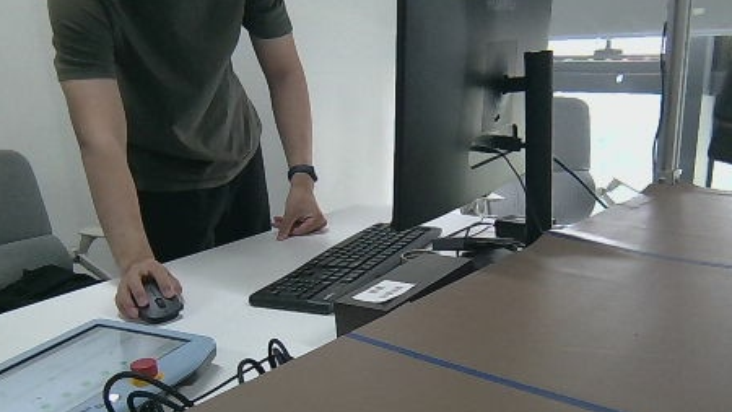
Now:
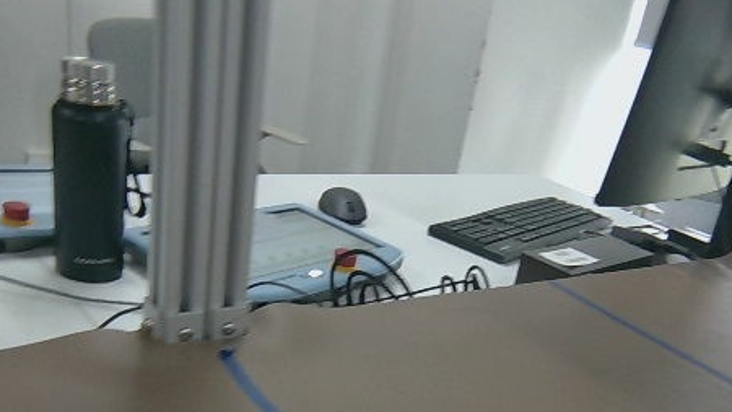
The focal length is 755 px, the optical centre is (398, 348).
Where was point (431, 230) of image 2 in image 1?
[252, 300]
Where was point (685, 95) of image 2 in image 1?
[450, 96]
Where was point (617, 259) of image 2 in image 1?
[432, 278]
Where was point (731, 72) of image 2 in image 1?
[493, 59]
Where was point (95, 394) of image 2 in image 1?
out of view
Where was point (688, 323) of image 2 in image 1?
[498, 334]
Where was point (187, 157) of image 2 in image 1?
out of view
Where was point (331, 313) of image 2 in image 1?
out of view
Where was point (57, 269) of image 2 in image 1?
out of view
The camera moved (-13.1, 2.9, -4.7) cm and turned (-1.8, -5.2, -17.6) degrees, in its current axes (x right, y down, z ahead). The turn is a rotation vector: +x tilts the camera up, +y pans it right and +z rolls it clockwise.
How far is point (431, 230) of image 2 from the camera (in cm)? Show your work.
Same point in image 1: (252, 300)
Lens distortion: small
With the camera's turn undone = (252, 300) rotated by (1.8, 5.2, 17.6) degrees = (345, 246)
Parallax in x = 345 - 431 = -86 px
Pixels from centre = 345 - 398 = -53 px
Depth = (focal length * move right - pixels from centre * move ahead) / parallax = (755 * (-13.1) - (-53) * (-4.7)) / (-86) = (-9890.5 - 249.1) / (-86) = -10139.6 / (-86) = 117.9 cm
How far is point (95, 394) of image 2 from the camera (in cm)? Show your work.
Same point in image 1: out of view, so can't triangulate
Depth ~ 44.7 cm
